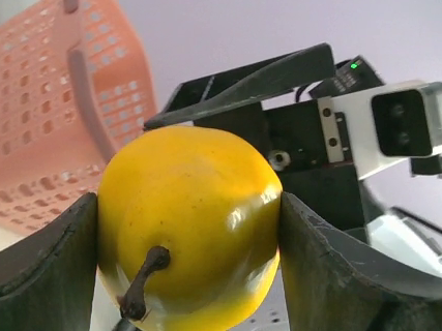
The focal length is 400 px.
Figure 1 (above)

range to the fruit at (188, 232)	12.2 cm
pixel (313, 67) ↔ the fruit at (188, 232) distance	16.0 cm
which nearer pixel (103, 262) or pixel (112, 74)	pixel (103, 262)
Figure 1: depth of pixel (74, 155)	33.0 cm
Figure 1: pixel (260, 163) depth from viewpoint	14.7 cm
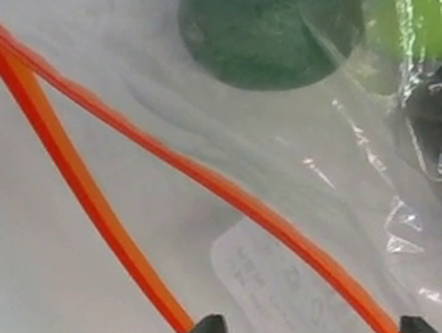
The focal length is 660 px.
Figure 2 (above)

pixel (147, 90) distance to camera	27.5 cm
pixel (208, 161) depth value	27.8 cm
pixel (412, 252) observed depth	31.1 cm
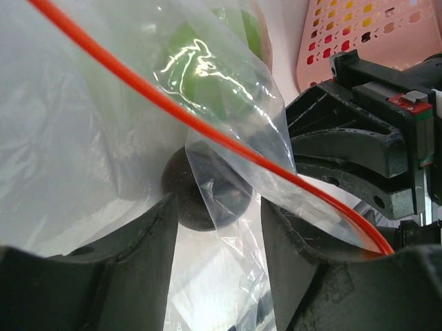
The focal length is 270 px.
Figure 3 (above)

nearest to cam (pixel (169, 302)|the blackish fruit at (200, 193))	the blackish fruit at (200, 193)
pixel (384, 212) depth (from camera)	14.5 cm
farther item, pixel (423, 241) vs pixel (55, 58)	pixel (423, 241)
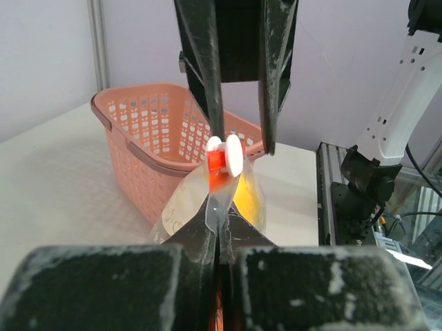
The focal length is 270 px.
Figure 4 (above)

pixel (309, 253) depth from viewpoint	3.3 cm
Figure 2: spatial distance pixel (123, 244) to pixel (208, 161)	7.0 cm
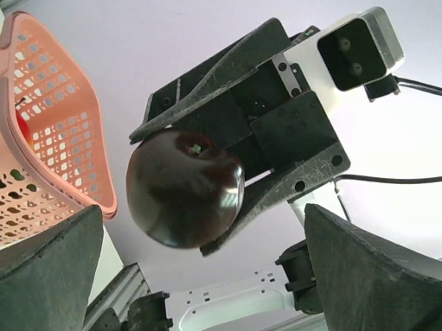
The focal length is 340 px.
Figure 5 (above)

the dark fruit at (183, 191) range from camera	15.5 cm
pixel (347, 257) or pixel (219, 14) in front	pixel (347, 257)
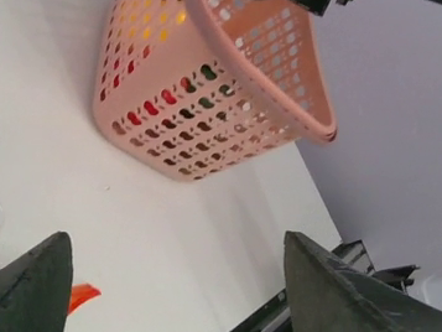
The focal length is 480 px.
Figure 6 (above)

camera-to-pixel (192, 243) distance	50.7 cm
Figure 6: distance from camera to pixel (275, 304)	58.0 cm
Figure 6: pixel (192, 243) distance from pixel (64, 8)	28.4 cm
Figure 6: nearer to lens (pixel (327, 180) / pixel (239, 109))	pixel (239, 109)
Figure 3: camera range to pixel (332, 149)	15.6 cm
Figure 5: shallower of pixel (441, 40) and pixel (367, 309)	pixel (367, 309)
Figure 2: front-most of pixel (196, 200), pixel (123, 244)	pixel (123, 244)
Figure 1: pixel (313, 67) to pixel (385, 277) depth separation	16.8 cm
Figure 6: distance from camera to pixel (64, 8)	50.5 cm
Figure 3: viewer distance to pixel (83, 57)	16.6 cm
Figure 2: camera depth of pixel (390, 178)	31.8 cm
